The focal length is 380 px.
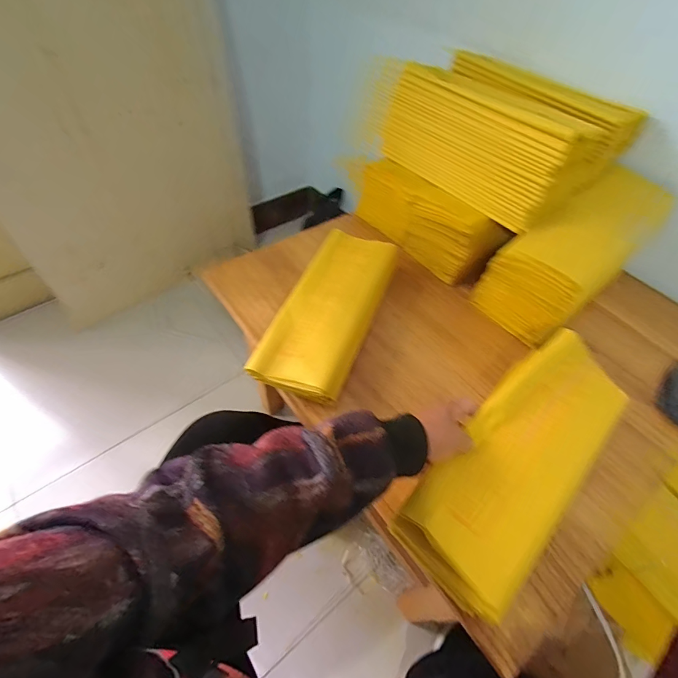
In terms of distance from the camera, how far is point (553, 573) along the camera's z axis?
40.8cm

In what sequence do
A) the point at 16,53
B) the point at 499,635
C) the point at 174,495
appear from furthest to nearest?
the point at 16,53 > the point at 499,635 > the point at 174,495

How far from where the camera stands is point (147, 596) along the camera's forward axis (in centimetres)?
20.3

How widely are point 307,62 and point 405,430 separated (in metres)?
1.23

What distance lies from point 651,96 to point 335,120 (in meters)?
1.01

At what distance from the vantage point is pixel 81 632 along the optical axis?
0.17 meters

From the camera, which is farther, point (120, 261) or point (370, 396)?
point (120, 261)

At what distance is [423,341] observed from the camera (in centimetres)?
58.2

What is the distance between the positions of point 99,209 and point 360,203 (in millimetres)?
702

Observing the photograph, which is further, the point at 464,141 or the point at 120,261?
the point at 120,261

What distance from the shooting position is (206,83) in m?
0.95

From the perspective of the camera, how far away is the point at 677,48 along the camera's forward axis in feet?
3.69

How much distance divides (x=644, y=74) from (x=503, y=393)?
4.542 ft

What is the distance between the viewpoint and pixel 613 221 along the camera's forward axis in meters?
0.61

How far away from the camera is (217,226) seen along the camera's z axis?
48.69 inches

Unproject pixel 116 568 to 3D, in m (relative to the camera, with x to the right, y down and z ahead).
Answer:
(-0.116, 0.120, 0.197)

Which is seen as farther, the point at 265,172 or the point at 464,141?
the point at 265,172

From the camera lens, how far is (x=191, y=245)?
3.995ft

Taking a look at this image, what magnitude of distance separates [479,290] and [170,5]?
90.8 centimetres

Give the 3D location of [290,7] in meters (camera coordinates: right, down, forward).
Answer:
(-0.135, -0.916, 1.039)

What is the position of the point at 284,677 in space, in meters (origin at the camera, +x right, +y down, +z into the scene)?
(-0.099, 0.618, 0.685)

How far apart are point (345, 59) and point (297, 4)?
0.707ft

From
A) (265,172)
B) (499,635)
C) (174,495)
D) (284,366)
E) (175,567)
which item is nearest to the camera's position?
(175,567)
